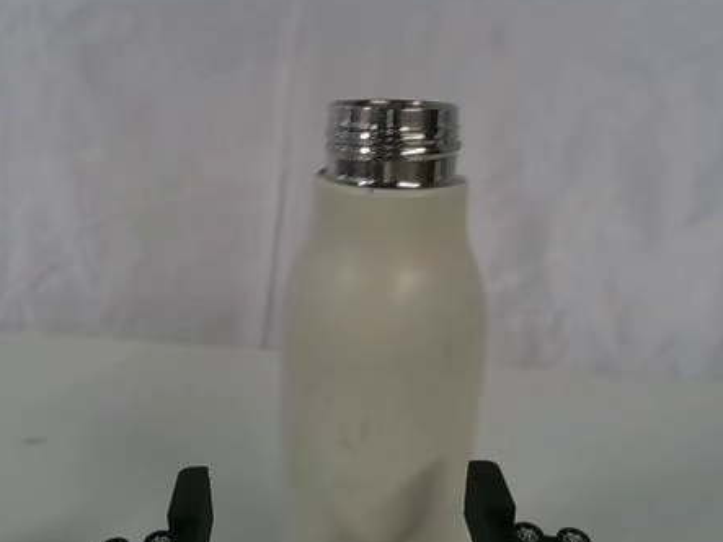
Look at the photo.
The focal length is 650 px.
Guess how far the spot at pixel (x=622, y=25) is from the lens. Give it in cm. The spot at pixel (x=622, y=25) sits about 51.5 centimetres away.
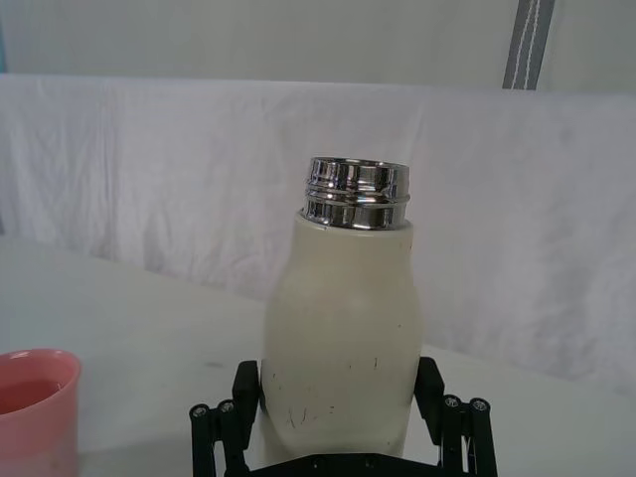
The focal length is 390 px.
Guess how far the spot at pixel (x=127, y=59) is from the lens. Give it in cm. The spot at pixel (x=127, y=59) sits about 93.5 centimetres away.
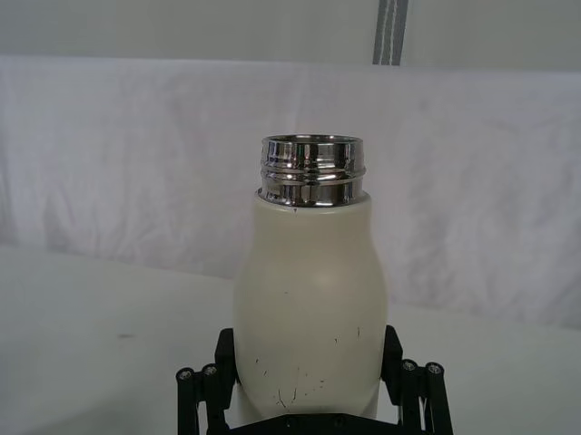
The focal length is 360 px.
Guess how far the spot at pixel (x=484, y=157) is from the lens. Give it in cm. The spot at pixel (x=484, y=157) sits about 46.8 centimetres away.
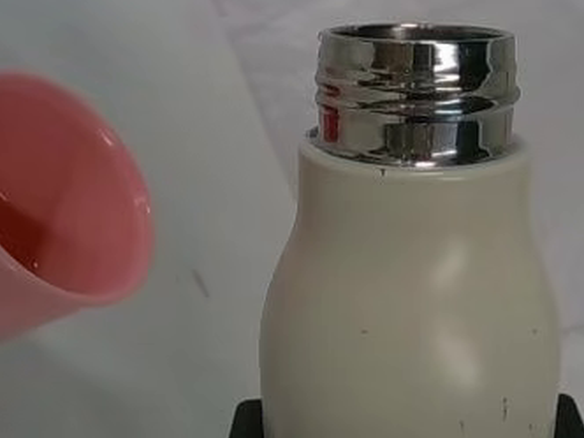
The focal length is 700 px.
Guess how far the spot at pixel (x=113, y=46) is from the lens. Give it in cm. The spot at pixel (x=113, y=46) sits about 41.4 centimetres away.
